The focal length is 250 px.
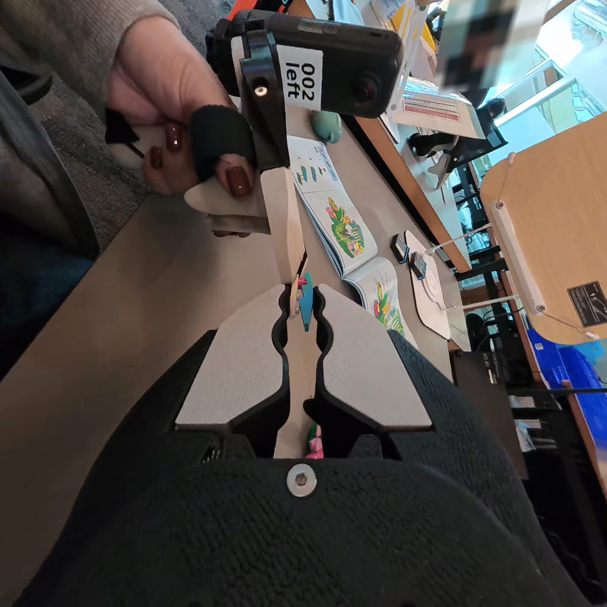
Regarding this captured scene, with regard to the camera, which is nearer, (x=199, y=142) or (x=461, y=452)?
(x=461, y=452)

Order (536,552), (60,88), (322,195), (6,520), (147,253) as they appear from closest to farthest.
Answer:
(536,552) → (6,520) → (147,253) → (322,195) → (60,88)

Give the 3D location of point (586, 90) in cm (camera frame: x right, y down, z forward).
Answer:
(467.1, -352.2, 420.6)

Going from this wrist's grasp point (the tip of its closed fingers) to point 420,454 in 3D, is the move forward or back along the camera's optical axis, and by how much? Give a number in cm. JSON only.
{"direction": "back", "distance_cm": 8.7}

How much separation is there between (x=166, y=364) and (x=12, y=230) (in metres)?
0.212

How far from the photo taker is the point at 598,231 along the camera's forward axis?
0.406 m

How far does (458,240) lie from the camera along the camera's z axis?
0.752 meters

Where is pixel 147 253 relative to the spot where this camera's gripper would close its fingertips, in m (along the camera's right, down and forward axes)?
(-0.103, -0.025, 0.024)

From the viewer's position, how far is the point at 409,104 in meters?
0.561

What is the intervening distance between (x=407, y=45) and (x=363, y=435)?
610 millimetres

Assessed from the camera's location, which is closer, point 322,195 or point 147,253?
point 147,253

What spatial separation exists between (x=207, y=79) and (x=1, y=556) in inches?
8.98

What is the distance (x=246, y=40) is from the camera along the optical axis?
0.441 ft

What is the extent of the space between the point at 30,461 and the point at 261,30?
228mm

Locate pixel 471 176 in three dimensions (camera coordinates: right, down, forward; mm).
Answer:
(1572, -1193, 2387)

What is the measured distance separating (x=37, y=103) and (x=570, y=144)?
1.299 meters

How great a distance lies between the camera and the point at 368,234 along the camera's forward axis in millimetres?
401

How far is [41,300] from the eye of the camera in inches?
8.68

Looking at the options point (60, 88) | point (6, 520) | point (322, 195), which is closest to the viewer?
point (6, 520)

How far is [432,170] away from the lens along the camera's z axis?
684 millimetres

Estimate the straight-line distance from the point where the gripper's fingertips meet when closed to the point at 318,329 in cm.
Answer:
4.4

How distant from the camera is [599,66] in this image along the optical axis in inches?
163.72

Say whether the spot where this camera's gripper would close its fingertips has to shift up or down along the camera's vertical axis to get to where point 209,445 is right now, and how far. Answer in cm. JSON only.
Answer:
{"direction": "down", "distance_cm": 4.1}

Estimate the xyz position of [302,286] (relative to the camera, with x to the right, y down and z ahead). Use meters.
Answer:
(-0.001, -0.009, 0.136)

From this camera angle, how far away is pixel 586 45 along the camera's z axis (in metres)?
4.294

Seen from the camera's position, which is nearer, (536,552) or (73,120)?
(536,552)

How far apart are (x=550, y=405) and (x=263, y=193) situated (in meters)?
1.902
